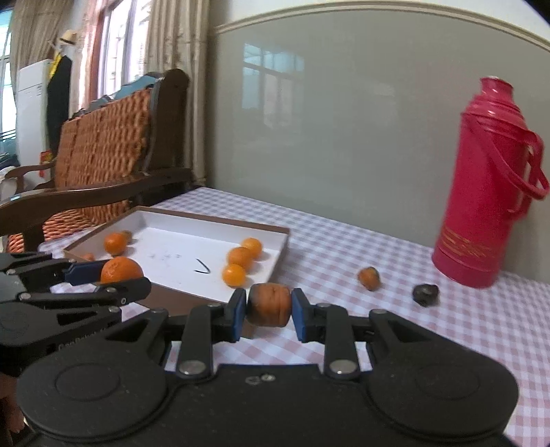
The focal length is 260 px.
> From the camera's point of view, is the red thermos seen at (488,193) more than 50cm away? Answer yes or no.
no
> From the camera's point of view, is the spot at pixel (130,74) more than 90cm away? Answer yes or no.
yes
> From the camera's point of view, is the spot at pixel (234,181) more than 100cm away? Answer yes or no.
no
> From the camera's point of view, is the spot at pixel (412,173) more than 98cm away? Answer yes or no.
no
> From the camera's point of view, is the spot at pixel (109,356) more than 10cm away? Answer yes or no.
no
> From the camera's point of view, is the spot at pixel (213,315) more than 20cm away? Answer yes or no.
no
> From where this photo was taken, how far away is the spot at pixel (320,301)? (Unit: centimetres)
about 32.8cm
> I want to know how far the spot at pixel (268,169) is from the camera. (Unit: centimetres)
about 69.9cm
